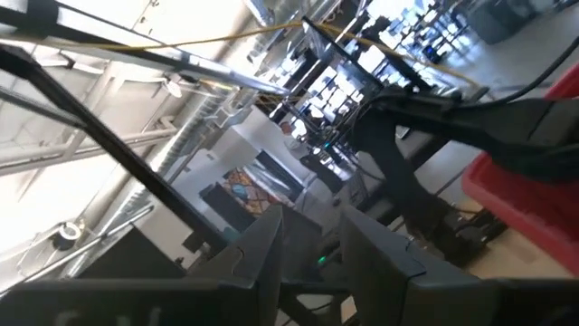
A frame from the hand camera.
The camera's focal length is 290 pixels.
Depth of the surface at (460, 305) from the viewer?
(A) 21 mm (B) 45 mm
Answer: B
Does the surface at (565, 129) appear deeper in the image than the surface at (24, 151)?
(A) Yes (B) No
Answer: B
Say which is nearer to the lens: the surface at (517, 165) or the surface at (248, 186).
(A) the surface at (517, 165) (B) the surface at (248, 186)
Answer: A
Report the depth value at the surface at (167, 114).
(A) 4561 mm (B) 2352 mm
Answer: A
